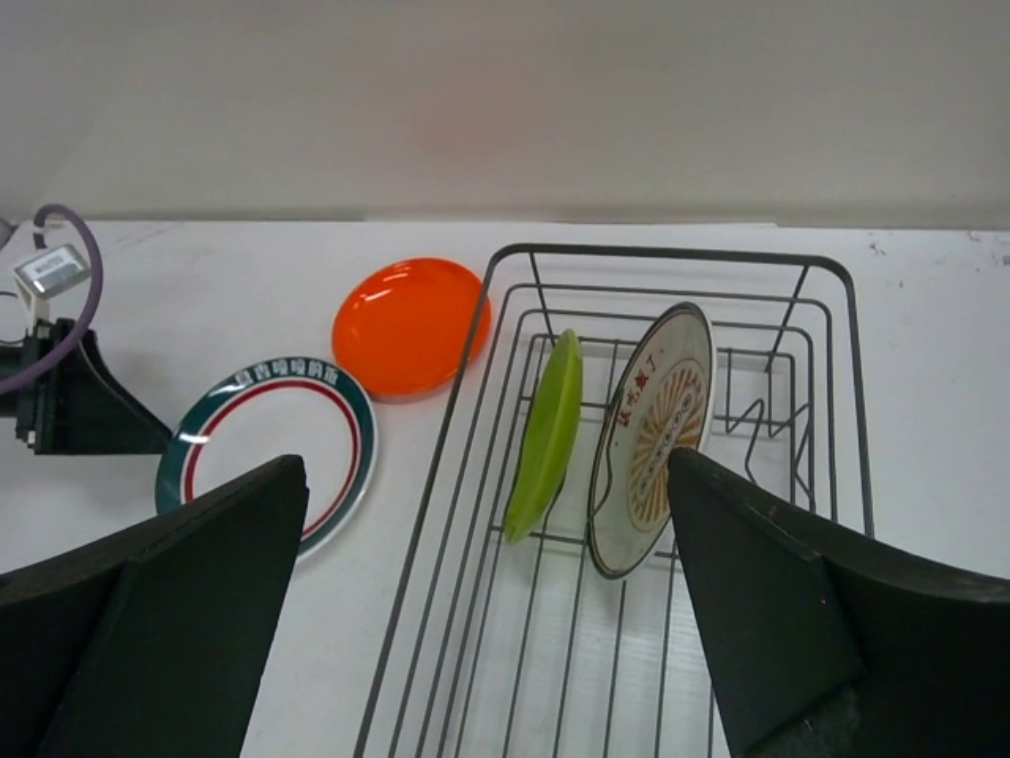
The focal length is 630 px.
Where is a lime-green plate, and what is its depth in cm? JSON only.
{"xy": [548, 441], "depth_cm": 35.8}
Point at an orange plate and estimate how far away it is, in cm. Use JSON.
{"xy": [401, 324], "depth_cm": 58.6}
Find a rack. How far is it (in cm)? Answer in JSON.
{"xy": [516, 654], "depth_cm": 42.9}
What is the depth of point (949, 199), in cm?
53.0
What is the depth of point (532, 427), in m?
0.413
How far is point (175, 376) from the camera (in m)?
0.609
